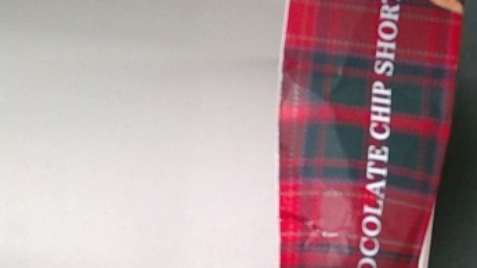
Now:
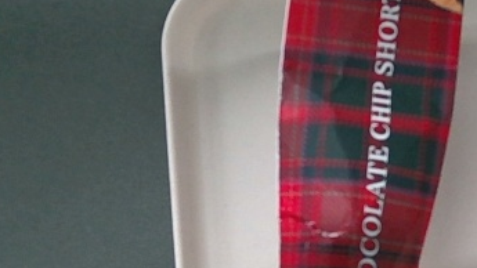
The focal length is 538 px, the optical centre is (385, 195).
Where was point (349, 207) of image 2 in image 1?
moved
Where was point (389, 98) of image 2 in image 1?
moved
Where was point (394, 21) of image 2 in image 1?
moved
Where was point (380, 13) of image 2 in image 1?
moved
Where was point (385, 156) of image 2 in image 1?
moved
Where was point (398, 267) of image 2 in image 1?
moved
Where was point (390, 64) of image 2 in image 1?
moved
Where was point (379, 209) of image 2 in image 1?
moved
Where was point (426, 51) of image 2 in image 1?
moved
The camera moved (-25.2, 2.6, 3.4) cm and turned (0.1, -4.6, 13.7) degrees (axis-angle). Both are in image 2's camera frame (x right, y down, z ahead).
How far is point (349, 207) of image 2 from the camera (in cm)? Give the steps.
In image 1: it moved, so can't triangulate
Depth ≈ 10.3 cm
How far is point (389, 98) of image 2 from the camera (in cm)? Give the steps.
In image 1: it moved, so can't triangulate
Depth ≈ 10.4 cm
